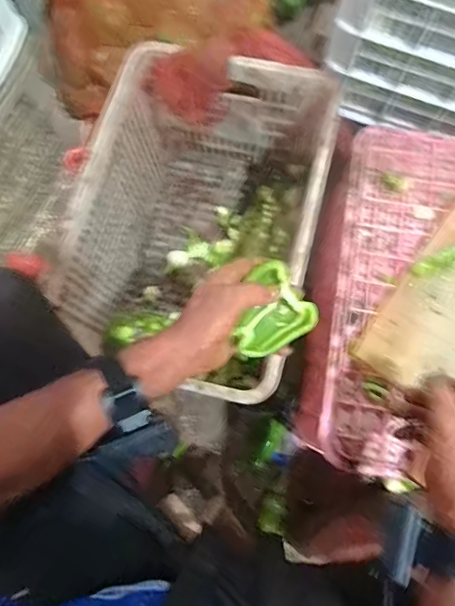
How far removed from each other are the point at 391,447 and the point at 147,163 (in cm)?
66.2

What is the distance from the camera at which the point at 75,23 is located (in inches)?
35.83

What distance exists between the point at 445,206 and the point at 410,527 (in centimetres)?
45.0

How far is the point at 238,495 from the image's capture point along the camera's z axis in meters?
0.79

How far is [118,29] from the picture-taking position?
2.966 feet

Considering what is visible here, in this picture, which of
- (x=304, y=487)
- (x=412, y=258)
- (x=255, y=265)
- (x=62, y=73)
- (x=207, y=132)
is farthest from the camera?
(x=62, y=73)

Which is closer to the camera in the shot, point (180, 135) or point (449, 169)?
point (449, 169)

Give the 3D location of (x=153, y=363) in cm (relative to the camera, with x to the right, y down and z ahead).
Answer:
(-6.5, 5.3, 37.1)

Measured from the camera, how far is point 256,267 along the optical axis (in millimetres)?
438

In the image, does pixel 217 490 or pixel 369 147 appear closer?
pixel 369 147

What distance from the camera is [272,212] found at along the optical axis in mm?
850

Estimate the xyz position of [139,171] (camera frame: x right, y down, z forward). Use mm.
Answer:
(-169, -252, 811)

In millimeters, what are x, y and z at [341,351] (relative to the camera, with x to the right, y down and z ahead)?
(158, 67, 588)

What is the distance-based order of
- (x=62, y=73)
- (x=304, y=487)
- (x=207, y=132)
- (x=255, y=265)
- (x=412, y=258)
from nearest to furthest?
(x=255, y=265), (x=412, y=258), (x=304, y=487), (x=207, y=132), (x=62, y=73)

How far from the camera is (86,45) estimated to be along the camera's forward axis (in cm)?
92.5

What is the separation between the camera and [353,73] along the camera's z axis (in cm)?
69.7

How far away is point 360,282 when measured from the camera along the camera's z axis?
0.61m

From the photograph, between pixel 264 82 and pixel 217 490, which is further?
pixel 217 490

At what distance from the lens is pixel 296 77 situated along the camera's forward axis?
0.67m

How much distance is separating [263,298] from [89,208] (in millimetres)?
374

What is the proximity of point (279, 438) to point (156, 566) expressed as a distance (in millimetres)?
438

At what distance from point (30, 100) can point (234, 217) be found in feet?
1.41

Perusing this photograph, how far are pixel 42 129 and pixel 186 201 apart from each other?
0.31 metres
